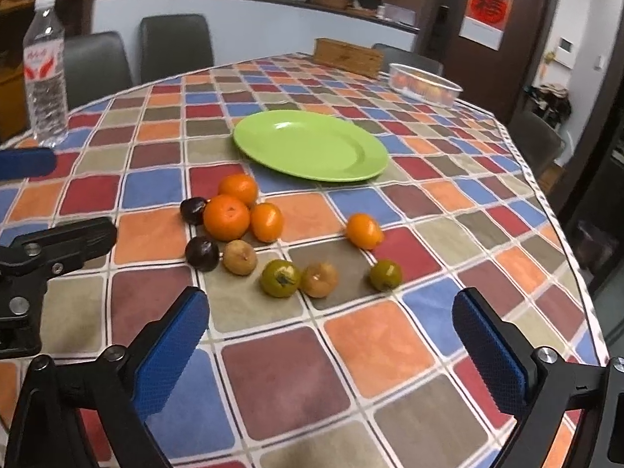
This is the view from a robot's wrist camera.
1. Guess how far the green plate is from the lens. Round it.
44 centimeters
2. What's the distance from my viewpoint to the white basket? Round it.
88 centimeters
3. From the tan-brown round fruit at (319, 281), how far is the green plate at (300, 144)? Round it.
26 centimeters
